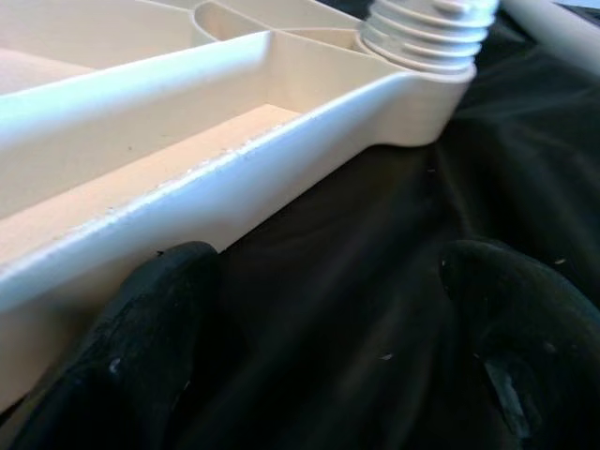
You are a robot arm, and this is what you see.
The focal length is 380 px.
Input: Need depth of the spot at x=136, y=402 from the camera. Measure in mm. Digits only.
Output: 61
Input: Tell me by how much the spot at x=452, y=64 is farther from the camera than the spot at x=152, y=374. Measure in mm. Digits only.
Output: 106
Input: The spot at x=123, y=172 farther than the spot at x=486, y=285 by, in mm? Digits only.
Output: 66
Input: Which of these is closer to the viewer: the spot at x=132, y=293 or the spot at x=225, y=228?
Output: spot at x=132, y=293
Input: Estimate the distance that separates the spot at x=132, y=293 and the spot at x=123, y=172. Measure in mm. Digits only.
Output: 92
